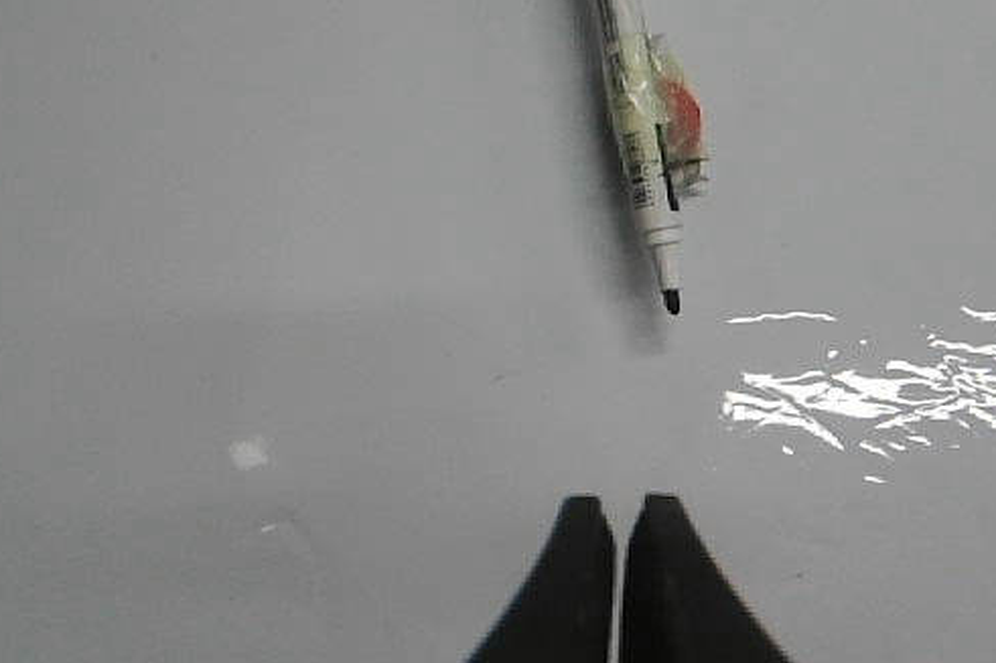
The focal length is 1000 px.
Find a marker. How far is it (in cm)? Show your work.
Position in the image: (639, 116)
Endpoints: (608, 103), (659, 93)
Apparent size = sqrt((659 - 608)^2 + (103 - 93)^2) = 52 px
Physical size: about 1.6 cm
Depth = focal length * physical size / apparent size = 1000 * 1.6 / 52 = 30.8 cm
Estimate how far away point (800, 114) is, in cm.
33.0
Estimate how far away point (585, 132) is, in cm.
33.2
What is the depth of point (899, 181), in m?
0.328
